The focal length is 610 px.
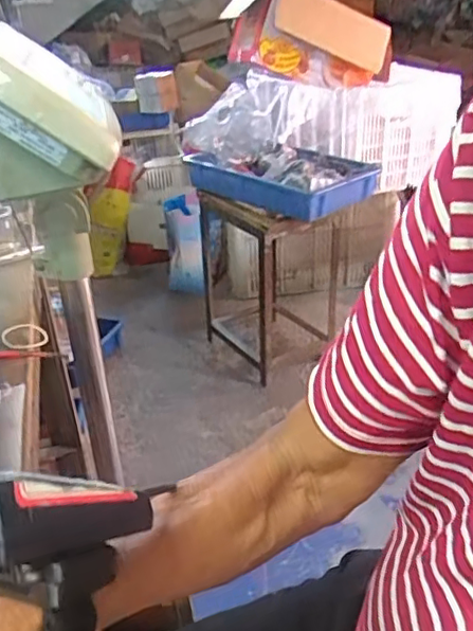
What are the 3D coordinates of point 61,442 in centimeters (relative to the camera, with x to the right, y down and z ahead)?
(-32.1, 23.3, 112.0)

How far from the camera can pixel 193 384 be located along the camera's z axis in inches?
65.39

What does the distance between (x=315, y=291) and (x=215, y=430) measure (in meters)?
0.707

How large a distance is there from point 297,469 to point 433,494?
0.076 m

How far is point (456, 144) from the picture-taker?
0.788ft

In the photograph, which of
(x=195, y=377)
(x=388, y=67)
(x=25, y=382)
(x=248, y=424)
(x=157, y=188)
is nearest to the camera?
(x=25, y=382)

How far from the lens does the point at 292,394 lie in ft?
5.284

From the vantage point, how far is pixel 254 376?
1668 mm

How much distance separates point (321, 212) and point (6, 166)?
93.1 cm

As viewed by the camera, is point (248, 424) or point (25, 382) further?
point (248, 424)

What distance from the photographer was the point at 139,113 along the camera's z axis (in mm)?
2712

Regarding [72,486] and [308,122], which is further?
[308,122]

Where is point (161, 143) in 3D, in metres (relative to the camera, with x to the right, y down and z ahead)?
(-0.336, -0.768, 2.802)

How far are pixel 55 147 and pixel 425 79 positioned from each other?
1484 millimetres

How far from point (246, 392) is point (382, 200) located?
2.638ft

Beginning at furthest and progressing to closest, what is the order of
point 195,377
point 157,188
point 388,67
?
1. point 157,188
2. point 388,67
3. point 195,377

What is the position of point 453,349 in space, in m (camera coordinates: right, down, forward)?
(0.091, 0.015, 0.256)

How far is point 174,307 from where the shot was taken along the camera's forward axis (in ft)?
6.755

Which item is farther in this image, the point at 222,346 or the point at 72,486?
the point at 222,346

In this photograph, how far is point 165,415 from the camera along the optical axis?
1550 mm

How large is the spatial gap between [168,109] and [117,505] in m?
2.759

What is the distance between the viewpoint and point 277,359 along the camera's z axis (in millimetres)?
1628

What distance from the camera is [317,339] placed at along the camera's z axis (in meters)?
1.709
